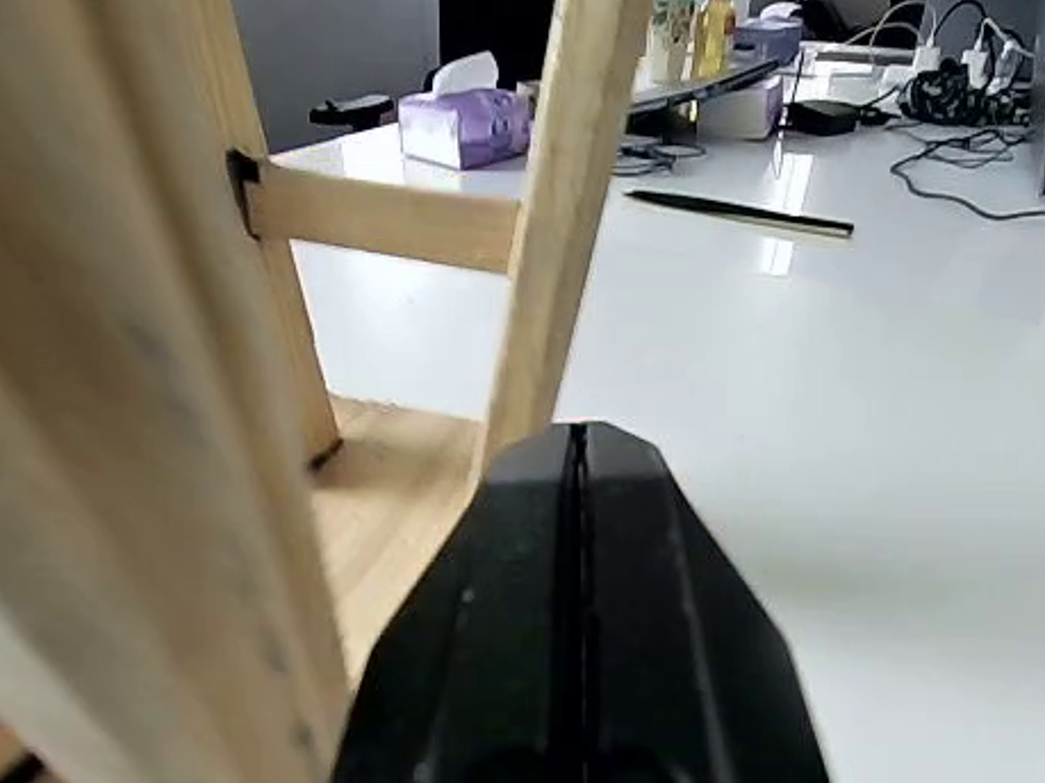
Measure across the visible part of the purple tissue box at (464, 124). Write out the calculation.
True size ≈ 8.0 cm
Edge pixels: (464, 92), (464, 167)
Size in the image = 167 - 92 = 75 px
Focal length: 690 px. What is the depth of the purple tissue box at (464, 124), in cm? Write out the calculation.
Distance = focal length * true size / size in the image = 690 * 8.0 / 75 = 73.6 cm
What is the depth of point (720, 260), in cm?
56.2
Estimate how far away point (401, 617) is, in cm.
6.8
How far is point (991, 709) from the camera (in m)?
0.234
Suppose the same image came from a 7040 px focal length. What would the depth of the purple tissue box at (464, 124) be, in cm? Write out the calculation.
Distance = focal length * true size / size in the image = 7040 * 8.0 / 75 = 750.9 cm
